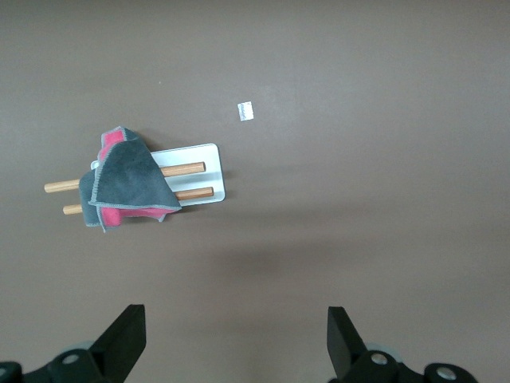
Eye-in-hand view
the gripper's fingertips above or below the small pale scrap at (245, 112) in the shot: below
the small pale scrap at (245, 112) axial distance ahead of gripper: 0.40 m
